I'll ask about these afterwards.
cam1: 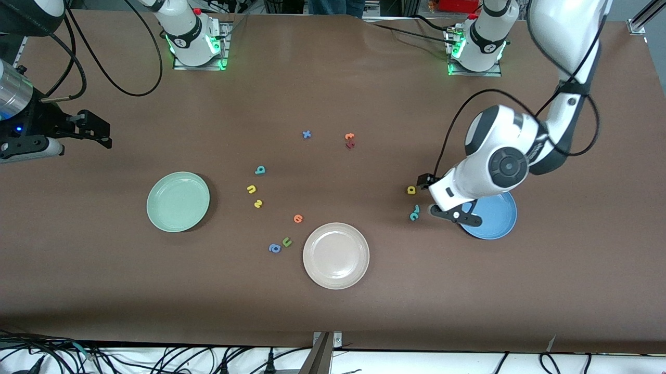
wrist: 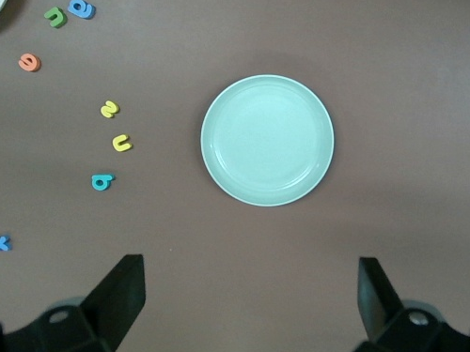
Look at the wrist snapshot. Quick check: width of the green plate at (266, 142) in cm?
19.9
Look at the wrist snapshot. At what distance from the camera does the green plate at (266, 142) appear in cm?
56.3
